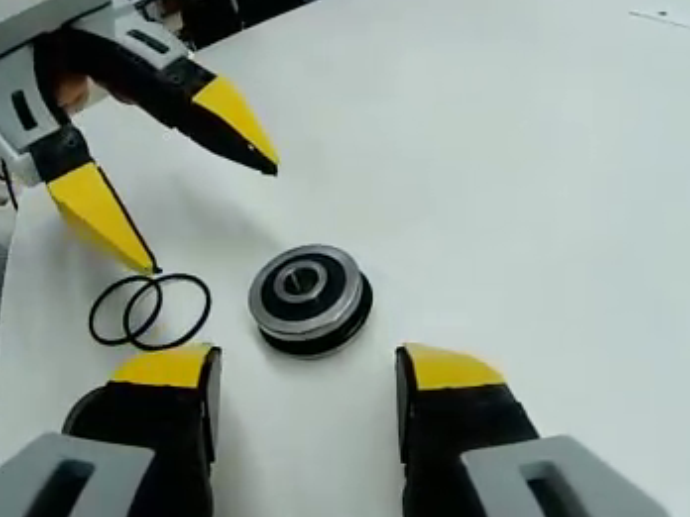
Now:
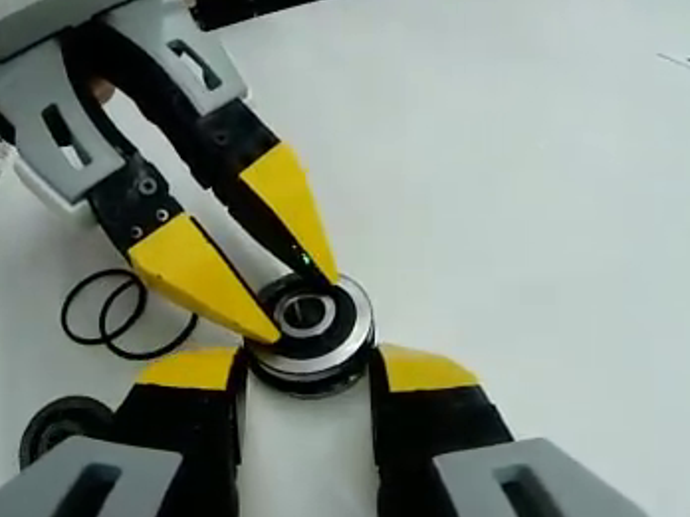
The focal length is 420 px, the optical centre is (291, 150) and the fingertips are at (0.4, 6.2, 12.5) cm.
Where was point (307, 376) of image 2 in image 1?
[306, 334]
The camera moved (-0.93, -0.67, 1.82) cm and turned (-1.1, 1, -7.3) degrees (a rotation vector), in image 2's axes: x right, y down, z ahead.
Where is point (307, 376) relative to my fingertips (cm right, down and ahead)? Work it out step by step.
Match in image 1: (306, 334)
Lens distortion: too large to triangulate
Depth by eye ≈ 10.8 cm
Right of the camera ≈ 0.5 cm
Down from the camera ≈ 6.5 cm
From the fingertips = (right, down, depth) − fingertips = (0.5, 6.5, 10.8) − (0.4, 6.2, 12.5) = (0.1, 0.3, -1.7) cm
Between the fingers? yes
